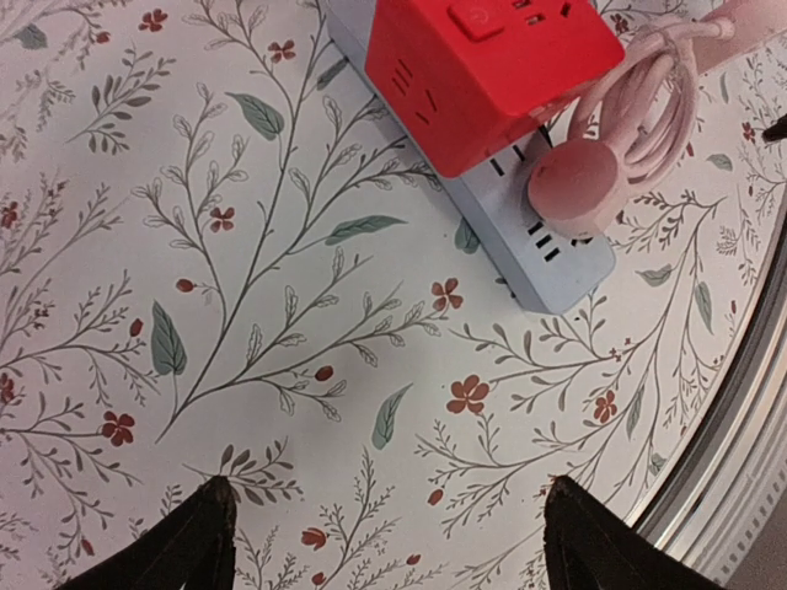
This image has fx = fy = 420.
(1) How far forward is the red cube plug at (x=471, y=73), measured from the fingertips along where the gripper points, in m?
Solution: approximately 0.049 metres
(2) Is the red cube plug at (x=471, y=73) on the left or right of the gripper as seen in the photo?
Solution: right
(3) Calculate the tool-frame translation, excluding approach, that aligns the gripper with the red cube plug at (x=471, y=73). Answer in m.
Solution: right: 0.020 metres, up: 0.096 metres
